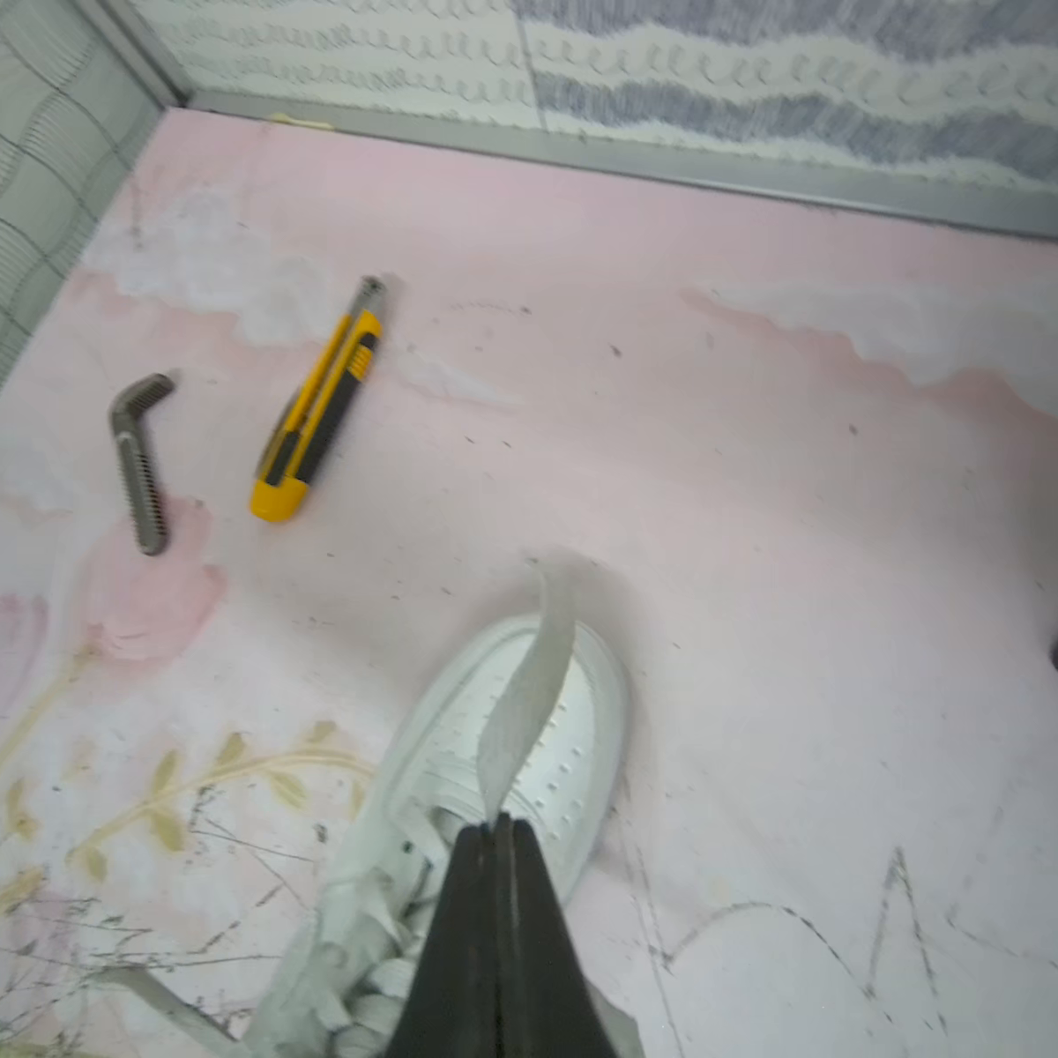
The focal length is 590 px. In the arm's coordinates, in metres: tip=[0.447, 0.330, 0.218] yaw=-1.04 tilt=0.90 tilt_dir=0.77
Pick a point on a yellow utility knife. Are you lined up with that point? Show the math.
Yellow utility knife: at (305, 431)
Spot straight below the gripper: (616, 814)
Error right in the picture: about -0.165 m
Error up in the picture: about 0.192 m
Picture right, in the arm's axes = (cos(yaw), sin(yaw)) = (cos(-1.04), sin(-1.04)) = (0.506, -0.862)
Picture up, in the arm's axes = (-sin(yaw), cos(yaw)) = (0.862, 0.506)
Move = error right * picture right + error up * picture up = -0.165 * (0.506, -0.862) + 0.192 * (0.862, 0.506) = (0.082, 0.239) m
Target = tip + move = (0.447, 0.330) + (0.082, 0.239) = (0.529, 0.569) m
Length of the move = sqrt(0.082^2 + 0.239^2) = 0.253 m
Lined up (within 0.02 m)? 0.253 >= 0.02, so no
